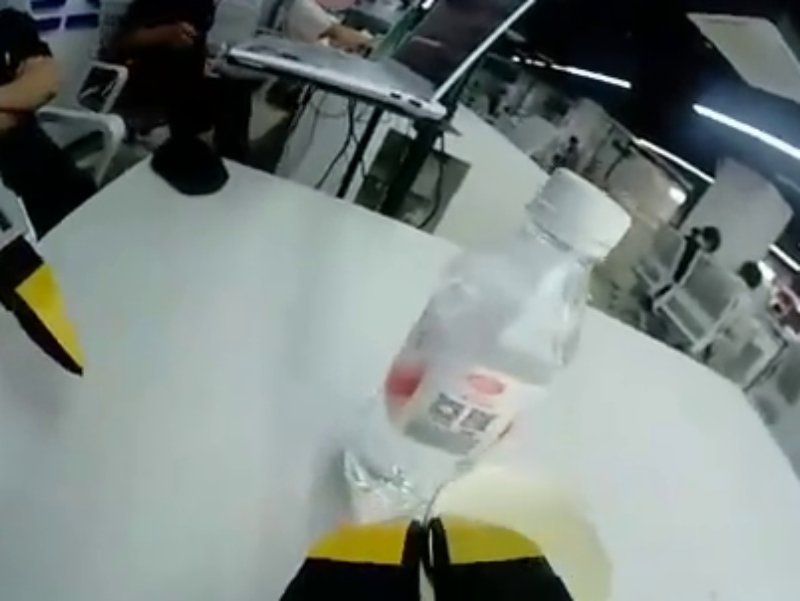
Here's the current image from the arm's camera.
Can I get the width of the bottle? Give it in centimetres.
Answer: 5.4
